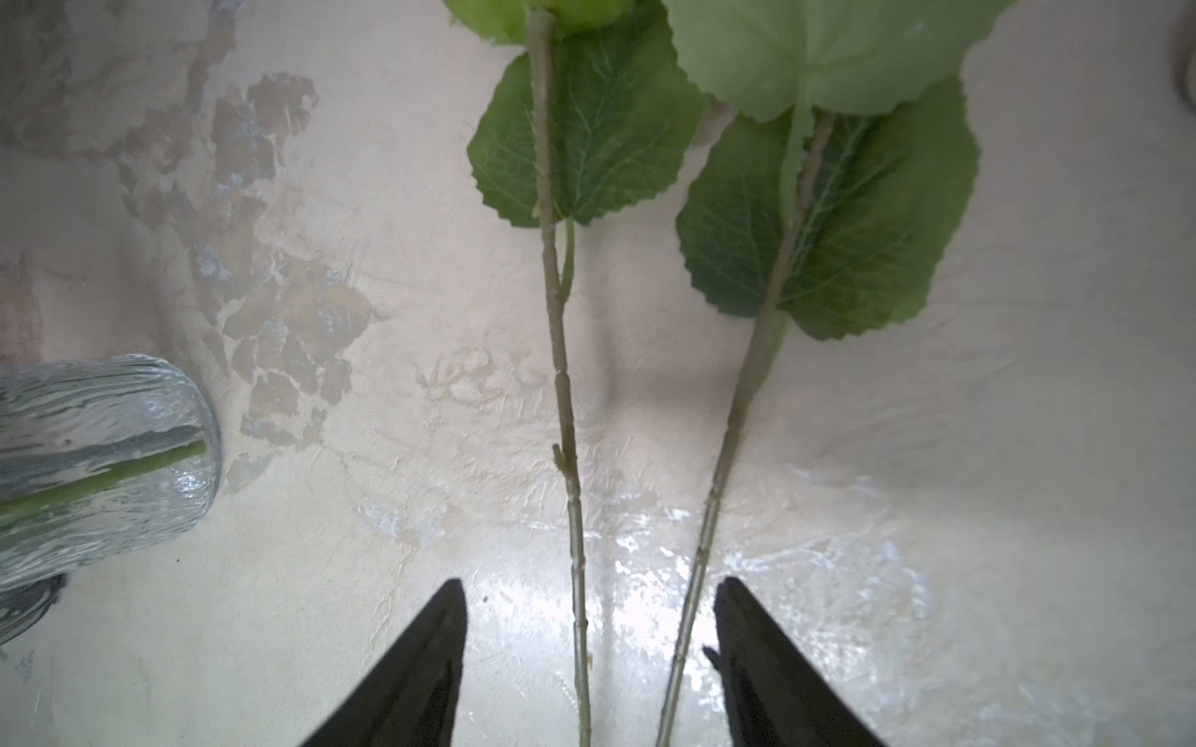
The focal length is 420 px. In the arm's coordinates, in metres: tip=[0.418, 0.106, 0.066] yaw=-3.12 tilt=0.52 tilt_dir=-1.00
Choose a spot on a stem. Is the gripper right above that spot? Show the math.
Stem: at (754, 366)
Going straight down, the gripper lands at: (635, 527)
Gap right in the picture: about 0.036 m
Gap up in the picture: about 0.051 m
Picture right, in the arm's axes = (cos(yaw), sin(yaw)) = (cos(-3.12), sin(-3.12)) = (-1.000, -0.022)
Picture up, in the arm's axes = (-sin(yaw), cos(yaw)) = (0.022, -1.000)
Move = gap right * picture right + gap up * picture up = 0.036 * (-1.000, -0.022) + 0.051 * (0.022, -1.000) = (-0.035, -0.052) m
New position = tip + move = (0.418, 0.106) + (-0.035, -0.052) = (0.383, 0.054) m
Length of the move = sqrt((-0.035)^2 + (-0.052)^2) = 0.063 m
Lined up (within 0.02 m)? 0.063 >= 0.02, so no
